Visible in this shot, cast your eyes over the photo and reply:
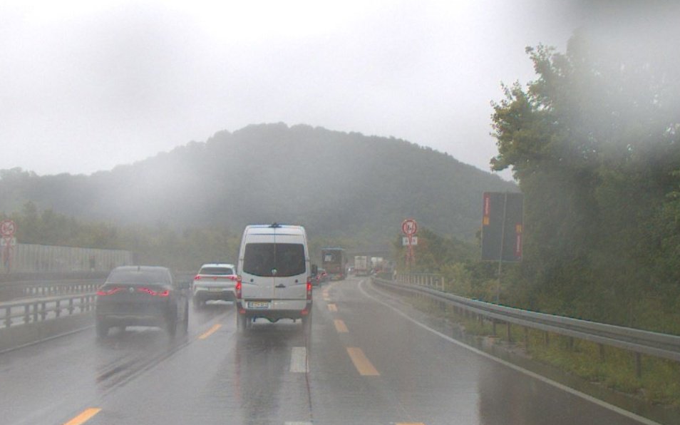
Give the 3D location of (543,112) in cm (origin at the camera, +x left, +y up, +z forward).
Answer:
(-608, 284, 3468)

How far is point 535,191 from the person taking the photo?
39228mm

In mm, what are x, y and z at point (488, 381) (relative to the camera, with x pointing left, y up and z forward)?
(-6892, -7458, 53268)

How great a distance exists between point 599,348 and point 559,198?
16723mm

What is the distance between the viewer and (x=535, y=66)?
35139mm

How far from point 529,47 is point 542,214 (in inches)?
268

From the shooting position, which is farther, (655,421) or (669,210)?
(669,210)

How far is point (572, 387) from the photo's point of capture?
51.9 feet

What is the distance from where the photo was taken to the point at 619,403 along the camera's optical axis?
1625 cm

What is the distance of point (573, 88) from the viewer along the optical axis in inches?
1371

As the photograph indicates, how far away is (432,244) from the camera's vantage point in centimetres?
5405

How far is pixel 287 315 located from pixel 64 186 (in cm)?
2655

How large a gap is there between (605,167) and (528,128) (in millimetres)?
5218

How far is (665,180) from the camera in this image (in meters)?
31.7

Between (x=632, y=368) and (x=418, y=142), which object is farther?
(x=418, y=142)

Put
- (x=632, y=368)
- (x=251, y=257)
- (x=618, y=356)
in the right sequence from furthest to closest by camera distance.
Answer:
(x=251, y=257) > (x=618, y=356) > (x=632, y=368)

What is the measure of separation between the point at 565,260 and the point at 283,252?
12.7 m

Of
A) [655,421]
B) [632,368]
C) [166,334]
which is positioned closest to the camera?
[655,421]

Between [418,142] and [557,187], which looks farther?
[418,142]

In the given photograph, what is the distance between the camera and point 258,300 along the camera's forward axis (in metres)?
28.8

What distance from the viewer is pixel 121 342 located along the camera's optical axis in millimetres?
24734

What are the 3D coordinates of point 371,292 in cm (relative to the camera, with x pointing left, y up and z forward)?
(-150, -359, 5409)

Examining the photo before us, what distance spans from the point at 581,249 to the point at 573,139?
127 inches
